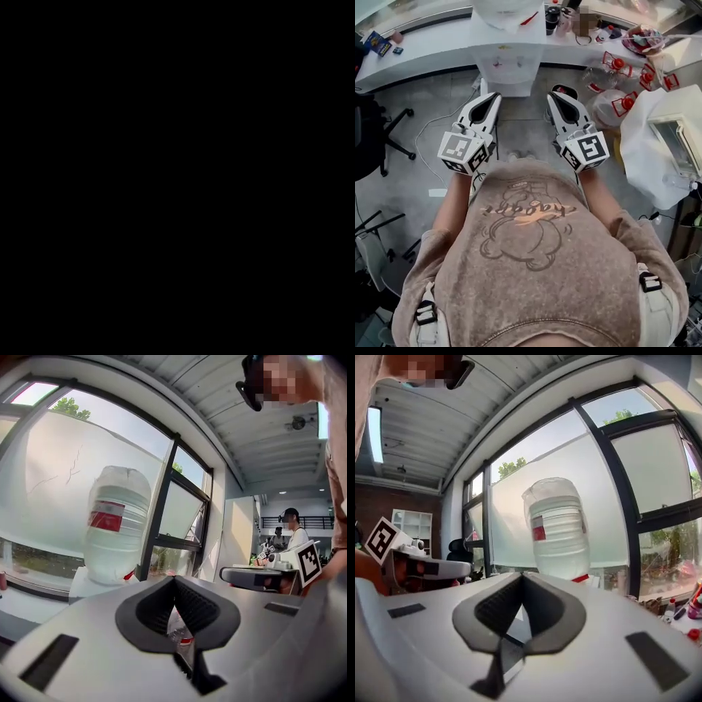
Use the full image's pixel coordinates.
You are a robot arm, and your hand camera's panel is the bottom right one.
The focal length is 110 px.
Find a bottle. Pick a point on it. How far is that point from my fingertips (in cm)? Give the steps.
Where the fingertips would meet: at (512, 571), depth ≈ 10.7 cm
Bottle: at (559, 529), depth ≈ 39.7 cm
Forward = object depth - fingertip depth = 39.7 - 10.7 = 29.0 cm
Right of the fingertips ≈ 15.6 cm
Down from the fingertips ≈ -1.4 cm
Straight-line distance = sqrt(forward^2 + right^2 + down^2) = sqrt(29.0^2 + 15.6^2 + (-1.4)^2) = 33.0 cm
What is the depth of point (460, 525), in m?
2.244
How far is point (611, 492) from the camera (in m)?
0.715
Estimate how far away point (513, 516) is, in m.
1.386
